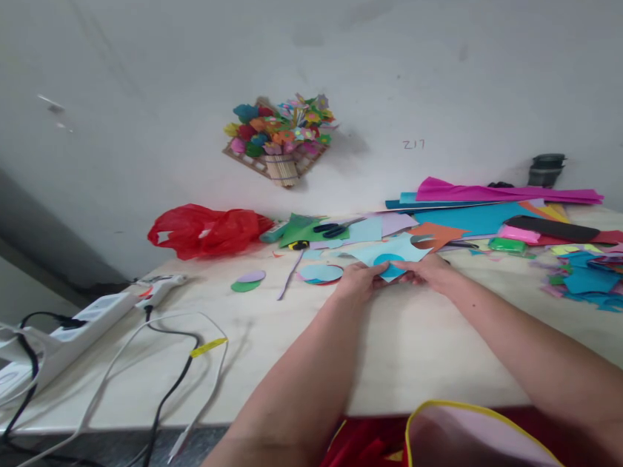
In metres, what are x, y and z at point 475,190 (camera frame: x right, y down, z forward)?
(0.509, -0.180, 0.641)

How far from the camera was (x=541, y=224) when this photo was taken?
42.7cm

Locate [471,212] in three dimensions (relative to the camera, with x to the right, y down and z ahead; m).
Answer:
(0.455, -0.083, 0.585)

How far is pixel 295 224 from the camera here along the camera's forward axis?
0.805 meters

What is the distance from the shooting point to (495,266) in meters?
0.371

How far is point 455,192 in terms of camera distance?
0.666 metres

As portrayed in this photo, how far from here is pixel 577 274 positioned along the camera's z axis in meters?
0.261

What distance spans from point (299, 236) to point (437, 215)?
40.4 centimetres

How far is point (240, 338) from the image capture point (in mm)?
371

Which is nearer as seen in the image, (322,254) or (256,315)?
(256,315)

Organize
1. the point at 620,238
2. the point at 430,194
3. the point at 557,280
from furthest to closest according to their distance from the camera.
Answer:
the point at 430,194 → the point at 620,238 → the point at 557,280

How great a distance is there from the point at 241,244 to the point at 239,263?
0.072 m

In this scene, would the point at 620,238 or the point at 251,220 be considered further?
the point at 251,220

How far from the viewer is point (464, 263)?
40.5 cm

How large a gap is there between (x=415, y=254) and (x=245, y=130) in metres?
0.624

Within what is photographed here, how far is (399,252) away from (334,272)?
5.91 inches

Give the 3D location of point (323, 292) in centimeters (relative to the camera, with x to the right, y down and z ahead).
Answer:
(2.4, 14.7, 43.3)

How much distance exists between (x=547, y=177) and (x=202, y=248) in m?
1.022

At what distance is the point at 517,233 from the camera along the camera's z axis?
412mm

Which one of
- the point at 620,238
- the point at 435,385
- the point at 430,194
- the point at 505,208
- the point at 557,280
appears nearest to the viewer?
the point at 435,385

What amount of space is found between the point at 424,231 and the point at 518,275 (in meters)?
0.255

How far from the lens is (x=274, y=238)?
704mm

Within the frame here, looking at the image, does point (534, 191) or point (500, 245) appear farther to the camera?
point (534, 191)
